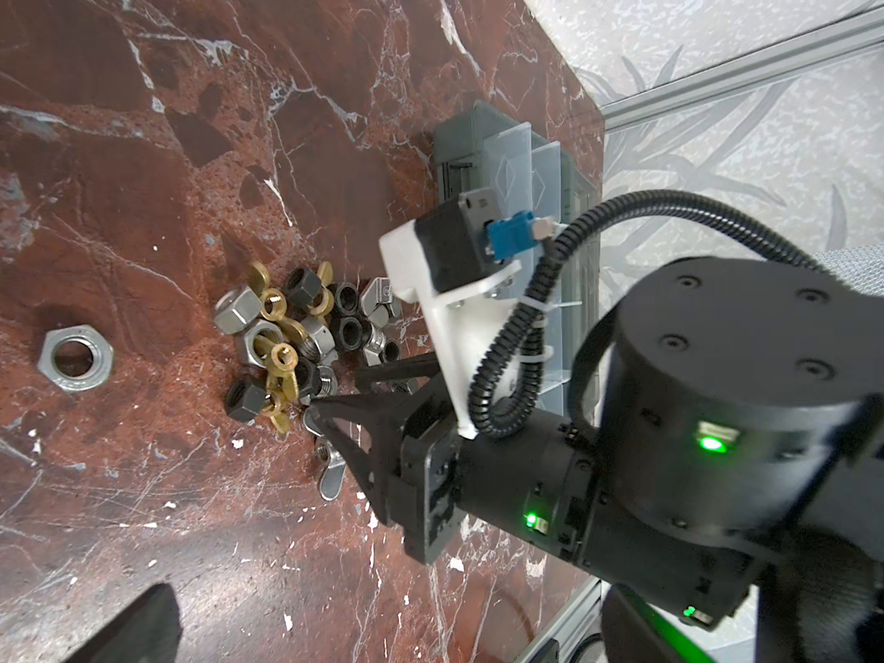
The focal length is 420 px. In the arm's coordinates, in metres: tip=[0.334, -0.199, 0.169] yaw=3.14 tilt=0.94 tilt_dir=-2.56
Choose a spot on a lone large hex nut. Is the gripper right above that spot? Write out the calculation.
Lone large hex nut: at (76, 358)
Spot straight below the gripper: (144, 485)
Error right in the image ≈ -0.026 m
Error up in the image ≈ 0.056 m
Image right, in the arm's axes = (cos(yaw), sin(yaw)) = (cos(3.14), sin(3.14)) = (-1.000, 0.002)
Image up, in the arm's axes = (-sin(yaw), cos(yaw)) = (-0.002, -1.000)
Move = error right × image right + error up × image up = -0.026 × (-1.000, 0.002) + 0.056 × (-0.002, -1.000) = (0.026, -0.056) m
Goal = tip + move = (0.334, -0.199) + (0.026, -0.056) = (0.360, -0.255) m
Distance to move = √(0.026² + (-0.056)²) = 0.062 m
Lined up (within 0.02 m)? 0.062 ≥ 0.02, so no
